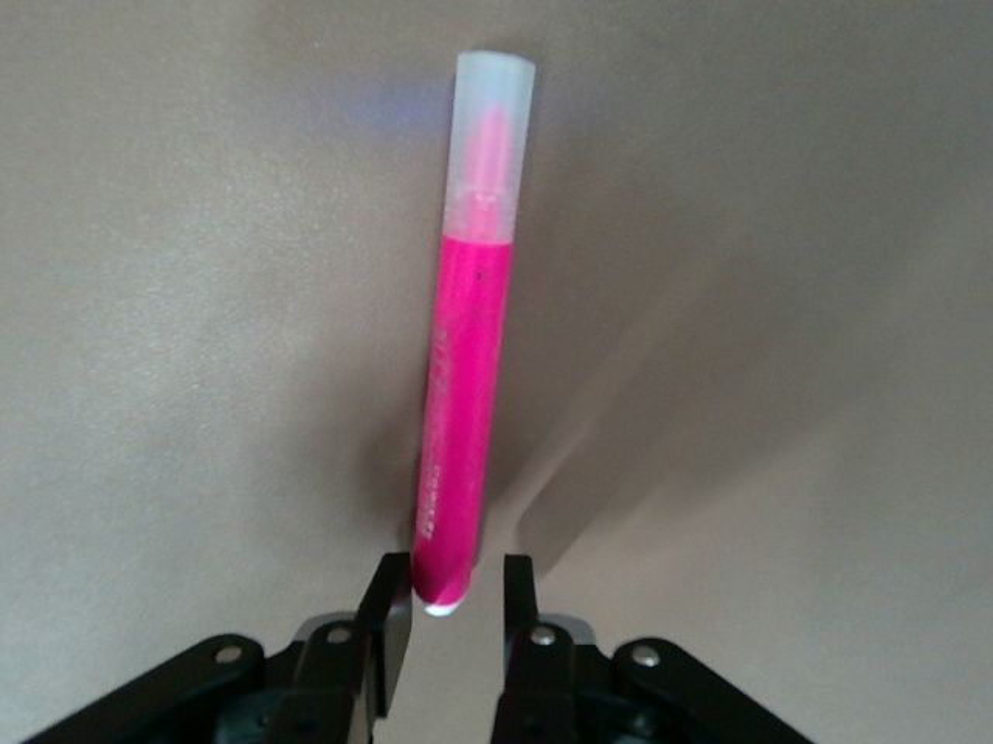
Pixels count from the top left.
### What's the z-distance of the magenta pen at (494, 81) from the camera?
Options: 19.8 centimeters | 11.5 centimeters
11.5 centimeters

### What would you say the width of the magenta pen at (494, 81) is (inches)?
0.6 inches

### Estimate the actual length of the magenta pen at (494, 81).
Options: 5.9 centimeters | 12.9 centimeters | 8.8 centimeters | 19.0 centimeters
12.9 centimeters

